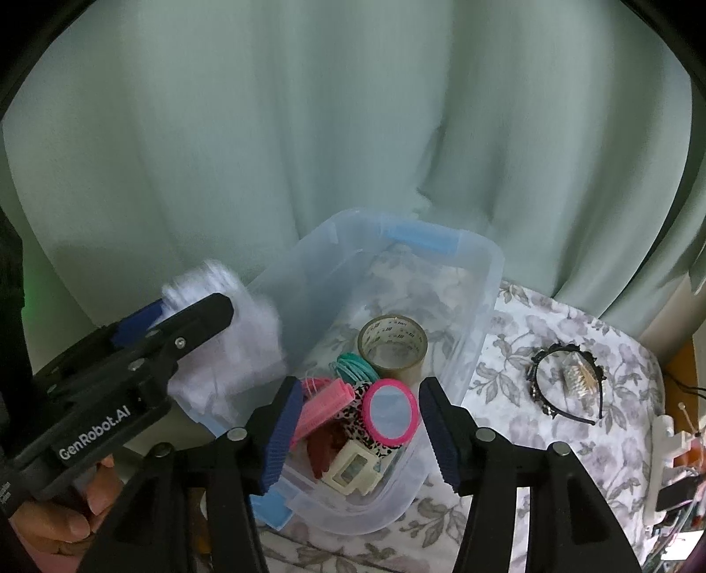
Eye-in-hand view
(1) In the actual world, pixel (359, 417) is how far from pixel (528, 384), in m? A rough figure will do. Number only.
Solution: 0.24
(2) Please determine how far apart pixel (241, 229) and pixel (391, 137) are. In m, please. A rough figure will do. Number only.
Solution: 0.24
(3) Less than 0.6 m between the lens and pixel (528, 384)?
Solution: Yes.
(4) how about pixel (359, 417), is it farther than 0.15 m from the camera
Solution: Yes.
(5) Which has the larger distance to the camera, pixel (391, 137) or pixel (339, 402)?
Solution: pixel (391, 137)
